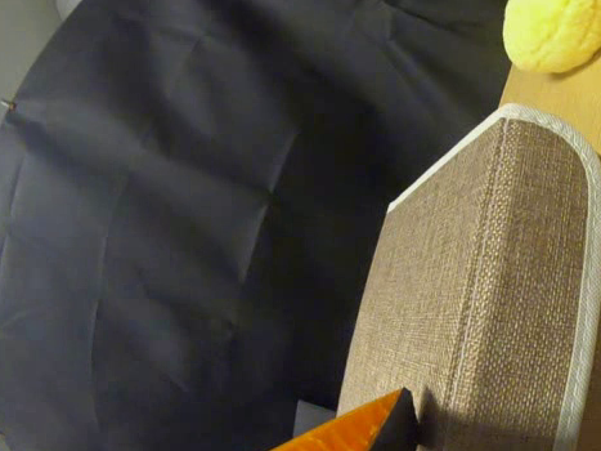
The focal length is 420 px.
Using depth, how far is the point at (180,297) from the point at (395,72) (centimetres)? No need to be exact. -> 83 centimetres
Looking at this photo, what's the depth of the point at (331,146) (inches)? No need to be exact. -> 42 inches
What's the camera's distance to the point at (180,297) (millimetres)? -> 1030 millimetres
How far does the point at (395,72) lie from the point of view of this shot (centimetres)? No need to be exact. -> 101 centimetres
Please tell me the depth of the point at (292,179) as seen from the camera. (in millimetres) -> 1060 millimetres
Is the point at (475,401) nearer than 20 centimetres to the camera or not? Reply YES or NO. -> YES
